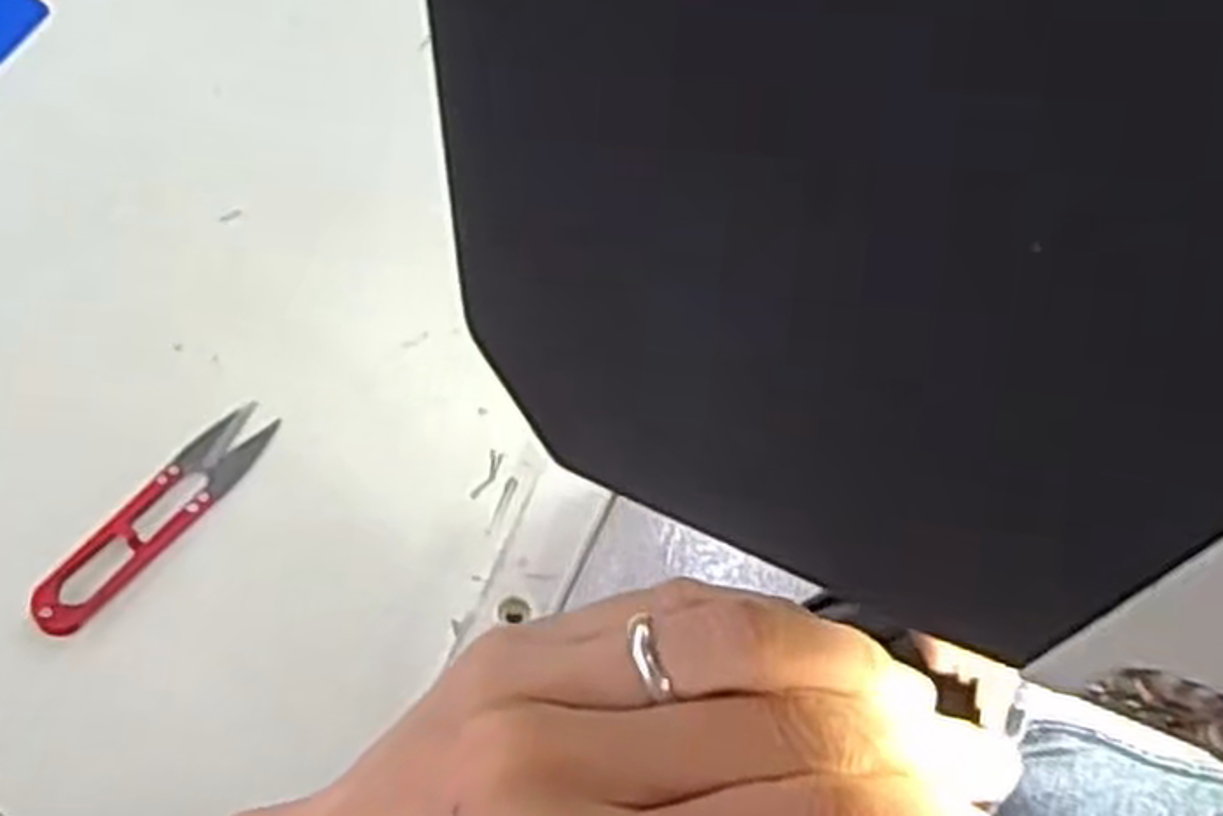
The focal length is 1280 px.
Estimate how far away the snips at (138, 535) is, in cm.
50.7
